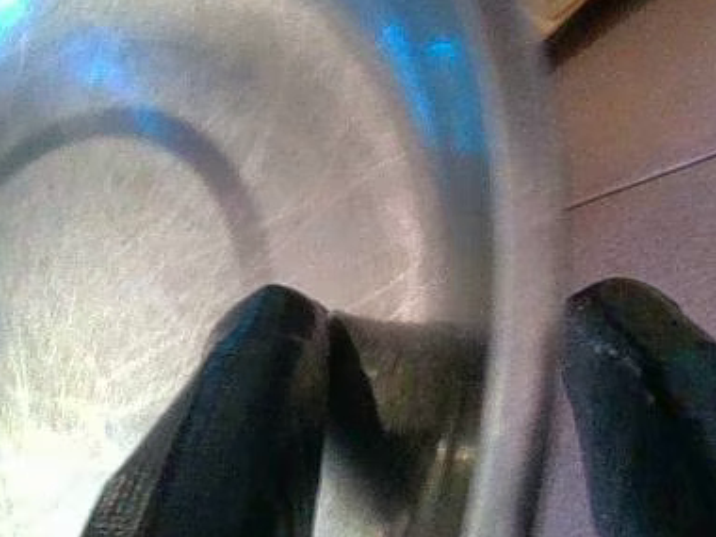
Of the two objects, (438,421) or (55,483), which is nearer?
(438,421)

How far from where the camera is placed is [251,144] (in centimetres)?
12.7

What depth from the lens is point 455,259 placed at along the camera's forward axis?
0.316 ft

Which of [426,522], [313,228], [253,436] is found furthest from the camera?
[313,228]

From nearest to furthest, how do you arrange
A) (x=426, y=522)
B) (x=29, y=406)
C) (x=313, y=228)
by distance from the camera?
(x=426, y=522), (x=313, y=228), (x=29, y=406)

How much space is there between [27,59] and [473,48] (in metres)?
0.113

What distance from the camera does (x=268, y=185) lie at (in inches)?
4.89

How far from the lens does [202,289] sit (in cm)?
12.7

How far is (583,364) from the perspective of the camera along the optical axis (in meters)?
0.079

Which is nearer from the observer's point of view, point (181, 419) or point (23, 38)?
point (181, 419)

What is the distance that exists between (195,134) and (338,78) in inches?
1.27

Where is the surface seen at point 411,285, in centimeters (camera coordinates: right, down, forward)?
(0.8, 0.2, 10.4)

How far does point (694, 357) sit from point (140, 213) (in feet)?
0.323

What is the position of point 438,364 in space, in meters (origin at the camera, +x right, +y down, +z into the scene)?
(0.011, 0.012, 0.098)

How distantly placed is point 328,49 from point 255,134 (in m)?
0.020

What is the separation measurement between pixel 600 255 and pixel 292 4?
142 millimetres

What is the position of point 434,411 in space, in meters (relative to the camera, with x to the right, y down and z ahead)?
(0.010, 0.018, 0.097)

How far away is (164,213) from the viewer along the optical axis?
5.28 inches

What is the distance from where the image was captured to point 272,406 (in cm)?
7.1

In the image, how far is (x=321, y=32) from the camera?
11.7 centimetres

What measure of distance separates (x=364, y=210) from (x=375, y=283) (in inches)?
0.45

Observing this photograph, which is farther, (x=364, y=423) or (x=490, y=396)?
(x=364, y=423)

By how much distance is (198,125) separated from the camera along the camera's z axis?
0.440 ft
